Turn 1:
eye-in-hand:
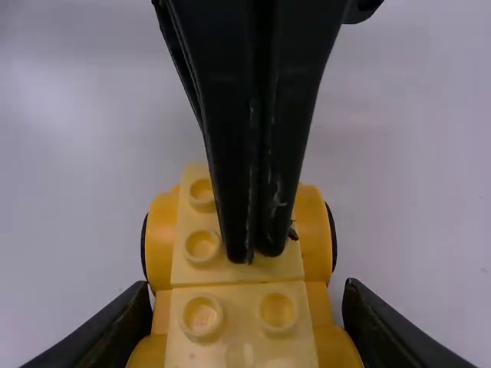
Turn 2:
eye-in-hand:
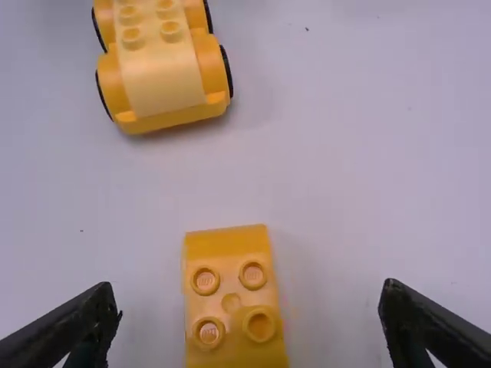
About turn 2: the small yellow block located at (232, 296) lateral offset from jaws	left: 0.5 centimeters
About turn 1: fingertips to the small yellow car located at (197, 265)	3.2 centimeters
